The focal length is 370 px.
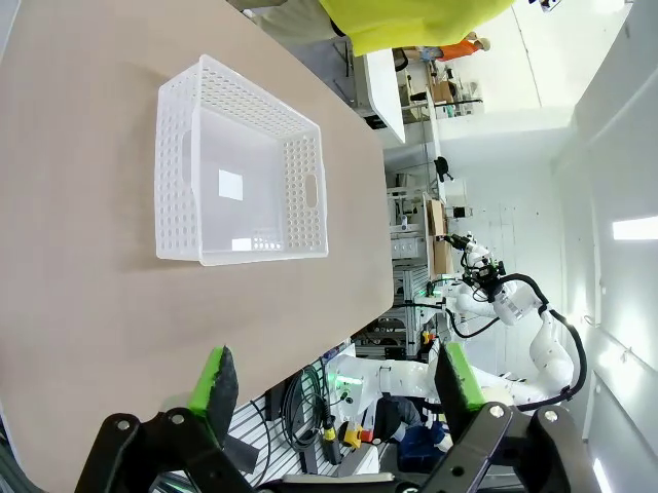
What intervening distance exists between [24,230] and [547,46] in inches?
196.21

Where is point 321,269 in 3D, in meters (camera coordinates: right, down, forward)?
(-0.014, 0.035, 0.732)

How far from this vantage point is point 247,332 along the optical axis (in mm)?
499

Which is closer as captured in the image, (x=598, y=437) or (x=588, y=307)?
(x=598, y=437)

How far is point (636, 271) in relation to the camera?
2.582 meters

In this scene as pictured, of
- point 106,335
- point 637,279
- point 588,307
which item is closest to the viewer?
point 106,335

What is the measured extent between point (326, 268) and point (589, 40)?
460.4 centimetres

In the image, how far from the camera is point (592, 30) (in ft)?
9.833

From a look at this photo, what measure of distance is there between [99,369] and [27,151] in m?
0.201

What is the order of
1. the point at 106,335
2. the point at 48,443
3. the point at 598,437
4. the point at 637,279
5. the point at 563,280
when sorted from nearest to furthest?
1. the point at 48,443
2. the point at 106,335
3. the point at 637,279
4. the point at 598,437
5. the point at 563,280

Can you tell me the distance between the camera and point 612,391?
287.4 cm

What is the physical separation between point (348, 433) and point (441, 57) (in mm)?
4468

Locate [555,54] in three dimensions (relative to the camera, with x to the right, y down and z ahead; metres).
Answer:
(2.727, -2.367, 3.435)

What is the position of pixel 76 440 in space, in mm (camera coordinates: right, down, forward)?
(-221, 166, 243)

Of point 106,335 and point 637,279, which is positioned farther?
point 637,279

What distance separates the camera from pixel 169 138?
0.346 m

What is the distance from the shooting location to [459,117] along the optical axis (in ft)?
13.888

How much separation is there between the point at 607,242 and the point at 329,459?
3.748 m

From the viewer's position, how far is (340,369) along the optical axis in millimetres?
1110

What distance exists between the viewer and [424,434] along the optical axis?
3.001 meters

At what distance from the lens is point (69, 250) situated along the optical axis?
0.266 metres

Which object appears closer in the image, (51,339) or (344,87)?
(51,339)

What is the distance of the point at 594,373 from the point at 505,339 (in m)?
1.246
